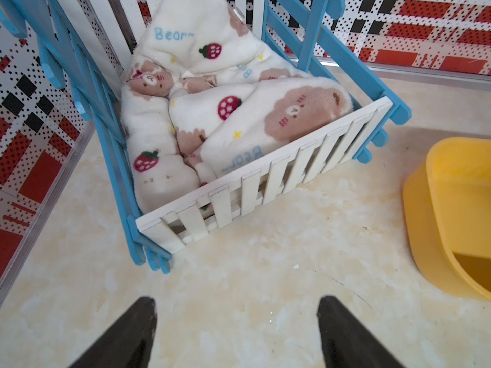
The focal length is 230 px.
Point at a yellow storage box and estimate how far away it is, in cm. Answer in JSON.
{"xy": [479, 194], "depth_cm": 29.3}
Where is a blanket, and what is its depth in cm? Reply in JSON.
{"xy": [218, 101], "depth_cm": 27.8}
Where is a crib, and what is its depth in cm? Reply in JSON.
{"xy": [159, 232], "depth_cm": 20.5}
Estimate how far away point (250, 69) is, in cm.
34.6
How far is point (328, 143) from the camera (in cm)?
23.3
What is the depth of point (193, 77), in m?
0.35
